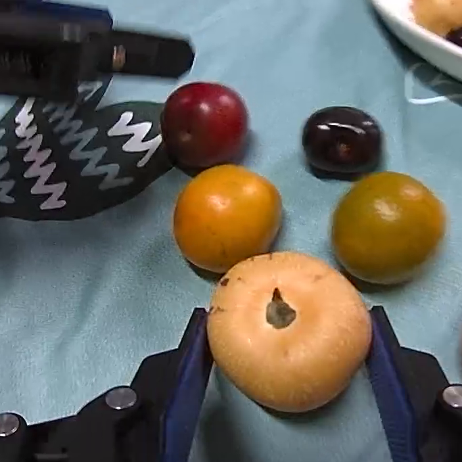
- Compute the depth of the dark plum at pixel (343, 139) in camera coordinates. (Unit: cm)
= 16.9
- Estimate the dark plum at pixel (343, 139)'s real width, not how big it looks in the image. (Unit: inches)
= 1.3
